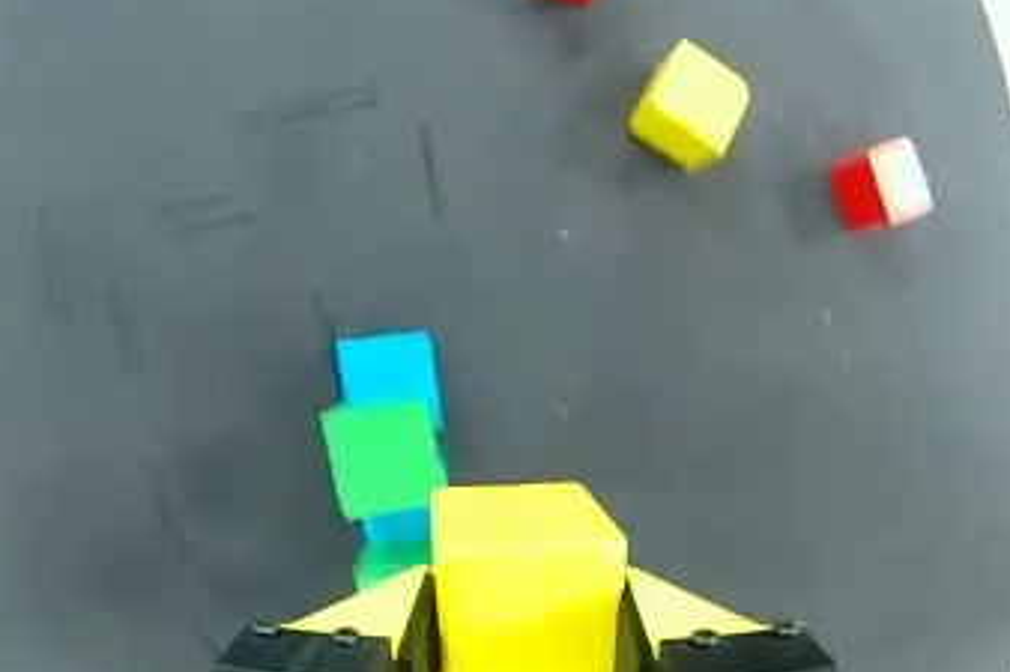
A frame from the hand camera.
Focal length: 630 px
Q1. If the green cube seen at (386,461) and the yellow plastic cube seen at (533,557) were towed in a line straight toward the camera, would the green cube seen at (386,461) be in front?
A1. No

Q2. With equal real widths, which would appear wider in the image: the green cube seen at (386,461) or the yellow plastic cube seen at (533,557)?
A2. The yellow plastic cube

